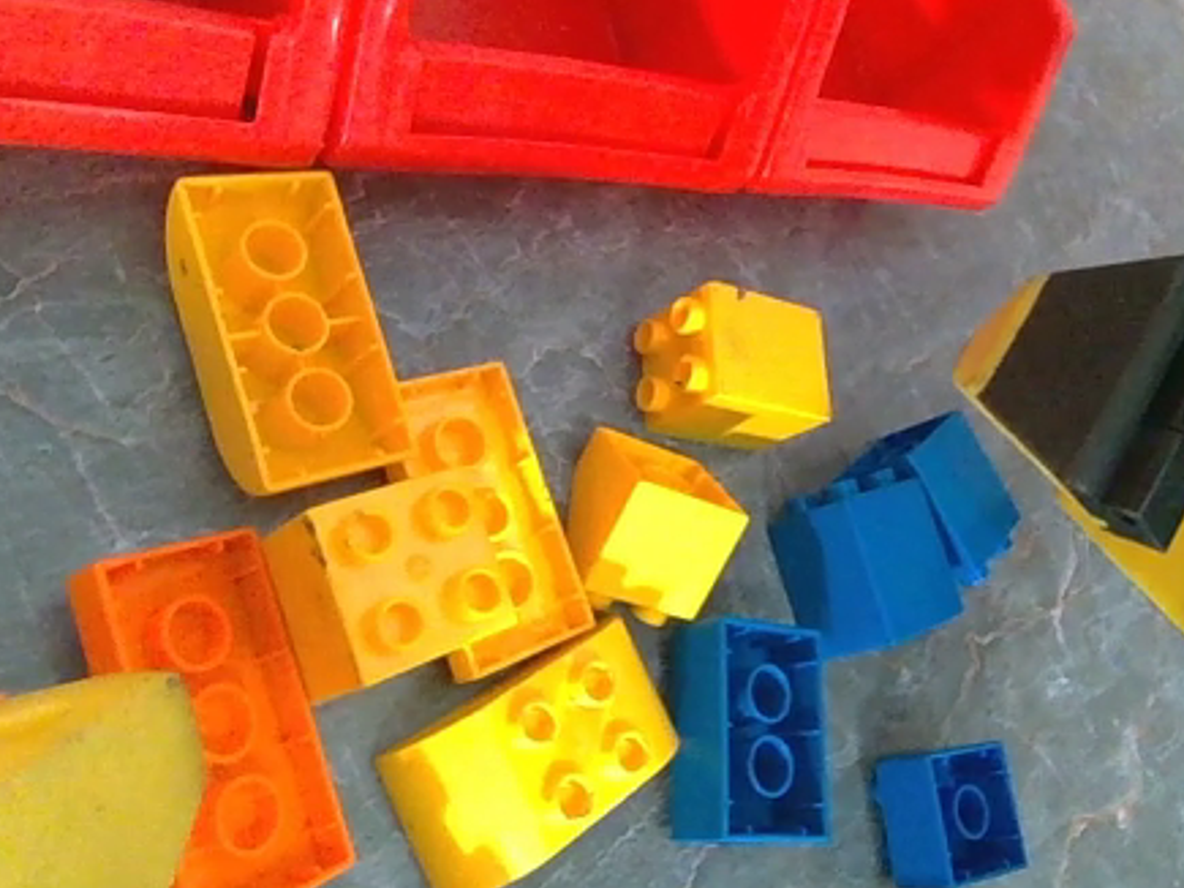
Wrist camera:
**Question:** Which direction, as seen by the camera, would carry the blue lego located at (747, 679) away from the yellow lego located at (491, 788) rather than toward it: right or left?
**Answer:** Right

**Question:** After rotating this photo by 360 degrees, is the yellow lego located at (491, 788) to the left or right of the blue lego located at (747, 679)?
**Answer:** Left

